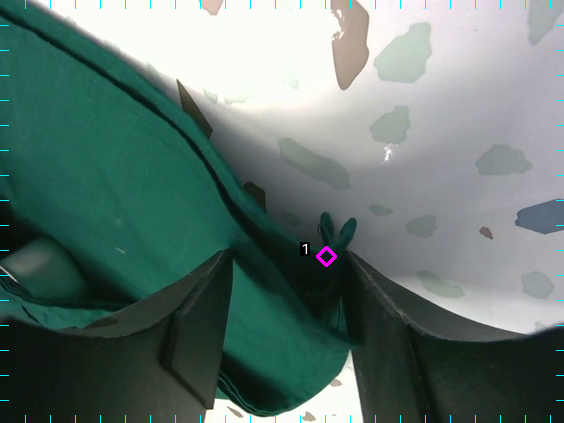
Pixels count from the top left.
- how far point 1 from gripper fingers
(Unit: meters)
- 0.018 metres
